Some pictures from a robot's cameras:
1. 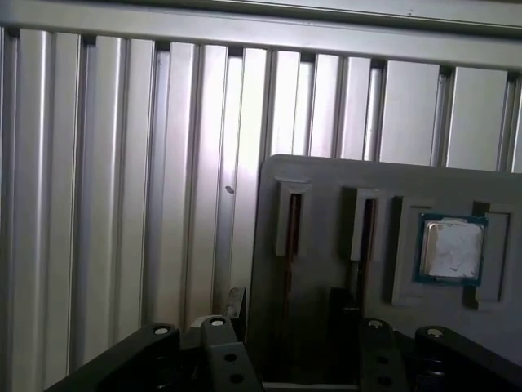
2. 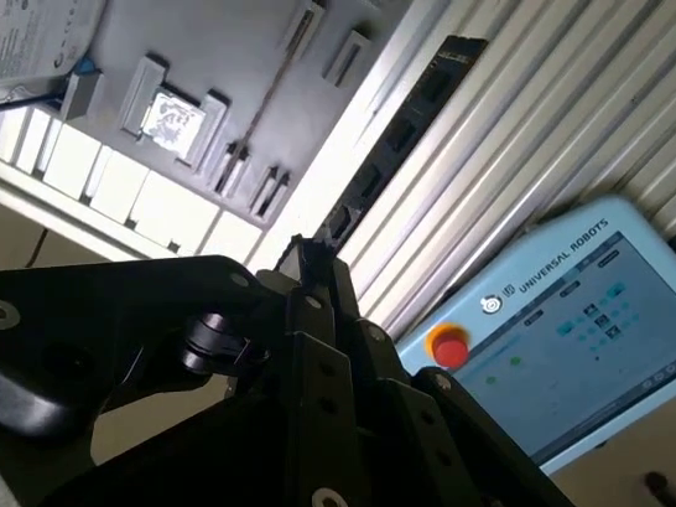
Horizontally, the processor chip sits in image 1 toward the right.
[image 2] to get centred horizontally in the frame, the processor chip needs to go right.
